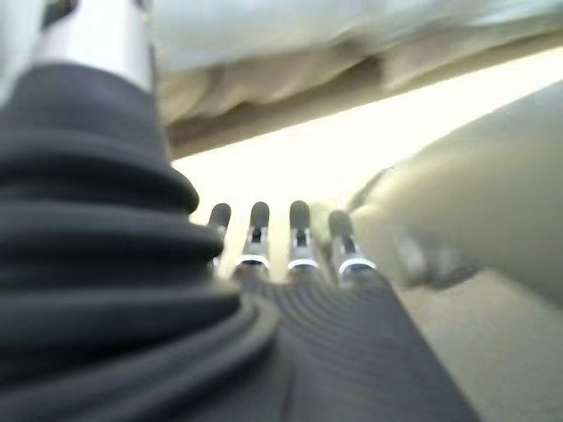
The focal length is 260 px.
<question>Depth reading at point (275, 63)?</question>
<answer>29.9cm</answer>
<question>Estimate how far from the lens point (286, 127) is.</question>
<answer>44.3cm</answer>
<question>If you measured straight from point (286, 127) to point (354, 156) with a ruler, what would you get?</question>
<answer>16.4cm</answer>
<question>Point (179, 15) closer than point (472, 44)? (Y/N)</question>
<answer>Y</answer>
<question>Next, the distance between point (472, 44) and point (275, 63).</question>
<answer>29.1cm</answer>
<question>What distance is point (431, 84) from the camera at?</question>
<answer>41.6cm</answer>
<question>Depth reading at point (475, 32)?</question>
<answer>34.0cm</answer>
